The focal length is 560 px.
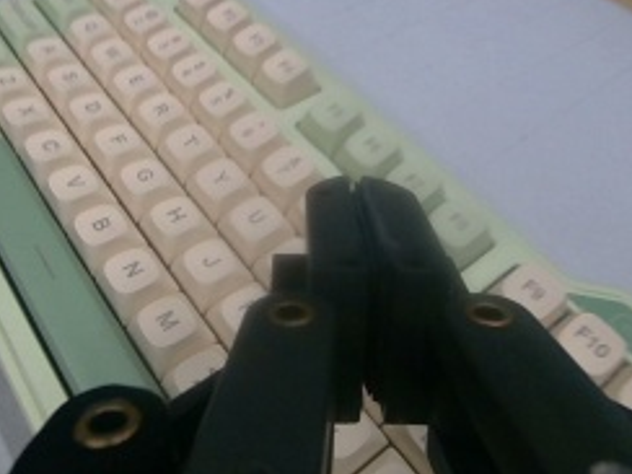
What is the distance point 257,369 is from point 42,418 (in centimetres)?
10.0

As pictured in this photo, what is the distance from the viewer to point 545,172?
24.0 centimetres

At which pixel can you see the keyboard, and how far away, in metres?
[151, 159], 0.176 metres

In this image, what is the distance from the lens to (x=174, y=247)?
6.29 inches

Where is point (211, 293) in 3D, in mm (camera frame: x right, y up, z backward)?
(-29, -15, -152)

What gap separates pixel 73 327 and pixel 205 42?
0.411 ft

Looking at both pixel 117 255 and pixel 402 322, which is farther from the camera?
pixel 117 255

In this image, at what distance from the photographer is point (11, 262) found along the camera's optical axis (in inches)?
5.96

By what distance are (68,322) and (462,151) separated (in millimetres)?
170

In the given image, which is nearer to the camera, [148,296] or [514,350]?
[514,350]

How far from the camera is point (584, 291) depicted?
6.52 inches

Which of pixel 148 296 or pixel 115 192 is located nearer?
pixel 148 296

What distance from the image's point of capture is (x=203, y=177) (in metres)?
0.17

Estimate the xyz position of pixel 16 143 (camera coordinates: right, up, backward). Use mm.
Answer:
(-97, 30, -177)

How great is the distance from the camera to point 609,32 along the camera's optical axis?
31.4 cm

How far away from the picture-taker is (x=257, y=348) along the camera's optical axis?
0.07 m

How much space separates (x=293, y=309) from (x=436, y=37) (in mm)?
255

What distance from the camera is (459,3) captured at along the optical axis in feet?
1.03
